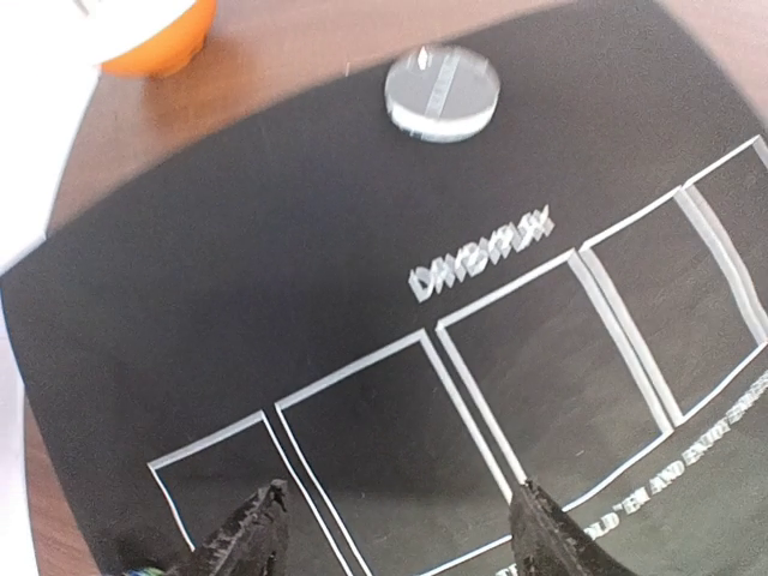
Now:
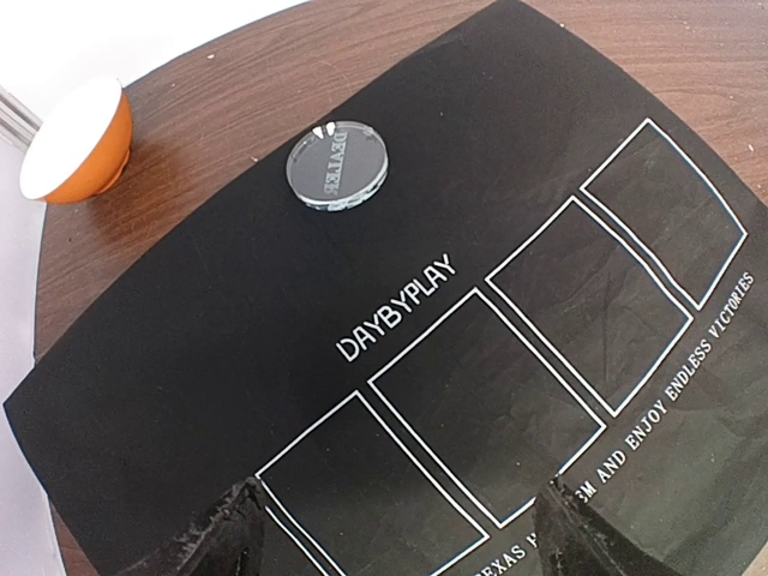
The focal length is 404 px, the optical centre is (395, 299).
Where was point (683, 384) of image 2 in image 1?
[747, 407]
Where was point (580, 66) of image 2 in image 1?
[698, 68]
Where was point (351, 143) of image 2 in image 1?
[462, 69]
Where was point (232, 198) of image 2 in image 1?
[315, 100]
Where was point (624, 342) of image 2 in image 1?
[703, 349]
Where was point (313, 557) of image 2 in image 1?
[320, 515]
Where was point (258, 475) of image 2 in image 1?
[279, 409]
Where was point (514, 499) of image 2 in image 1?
[567, 492]
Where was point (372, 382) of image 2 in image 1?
[441, 328]
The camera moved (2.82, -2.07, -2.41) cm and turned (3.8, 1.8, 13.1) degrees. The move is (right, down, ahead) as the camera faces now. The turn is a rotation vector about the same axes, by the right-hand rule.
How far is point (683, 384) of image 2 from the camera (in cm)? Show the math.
In image 1: (747, 407)
Lens distortion: too large to triangulate
Estimated depth ≈ 16.8 cm
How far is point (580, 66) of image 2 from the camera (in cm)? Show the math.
In image 1: (698, 68)
Lens distortion: too large to triangulate
Estimated depth ≈ 22.0 cm
